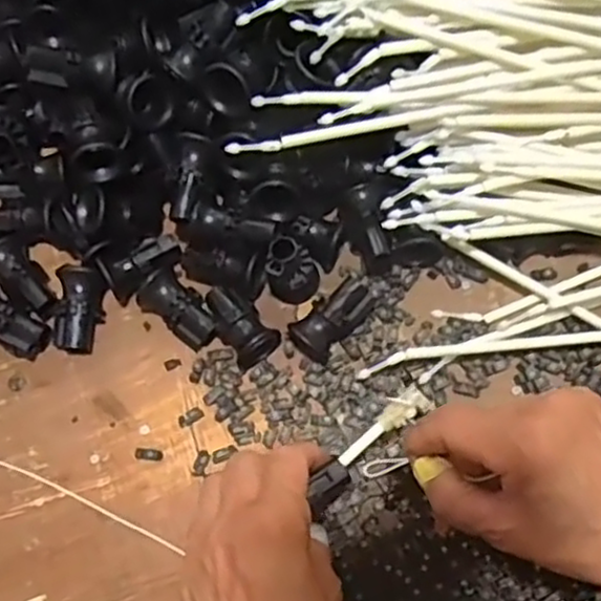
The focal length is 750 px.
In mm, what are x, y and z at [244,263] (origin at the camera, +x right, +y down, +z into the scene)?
(-31, -20, 427)

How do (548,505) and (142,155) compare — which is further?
(142,155)

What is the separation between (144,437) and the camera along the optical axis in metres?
0.423

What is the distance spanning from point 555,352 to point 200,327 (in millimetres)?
202

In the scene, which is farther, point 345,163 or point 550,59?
point 345,163

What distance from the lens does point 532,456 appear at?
0.924 feet

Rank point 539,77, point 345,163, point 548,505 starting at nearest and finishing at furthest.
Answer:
1. point 548,505
2. point 539,77
3. point 345,163

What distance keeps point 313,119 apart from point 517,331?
0.540 ft

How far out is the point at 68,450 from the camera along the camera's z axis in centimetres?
42.3

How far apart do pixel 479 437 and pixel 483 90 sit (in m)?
0.200

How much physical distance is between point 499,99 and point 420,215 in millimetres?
73

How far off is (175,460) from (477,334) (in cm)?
18.7

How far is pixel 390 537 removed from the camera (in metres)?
0.392

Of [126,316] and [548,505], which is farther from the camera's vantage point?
[126,316]

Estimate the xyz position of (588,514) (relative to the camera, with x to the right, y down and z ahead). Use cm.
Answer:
(11.2, 8.3, 27.9)

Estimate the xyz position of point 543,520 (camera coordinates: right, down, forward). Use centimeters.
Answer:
(9.7, 8.8, 28.7)

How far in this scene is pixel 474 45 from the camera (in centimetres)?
39.3

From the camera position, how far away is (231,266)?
0.431m

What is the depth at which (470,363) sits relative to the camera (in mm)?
422

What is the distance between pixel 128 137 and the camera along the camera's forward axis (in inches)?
17.13

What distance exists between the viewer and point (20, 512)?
41.5cm

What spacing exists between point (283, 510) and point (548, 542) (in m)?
0.111

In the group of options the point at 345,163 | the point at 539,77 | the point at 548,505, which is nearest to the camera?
the point at 548,505
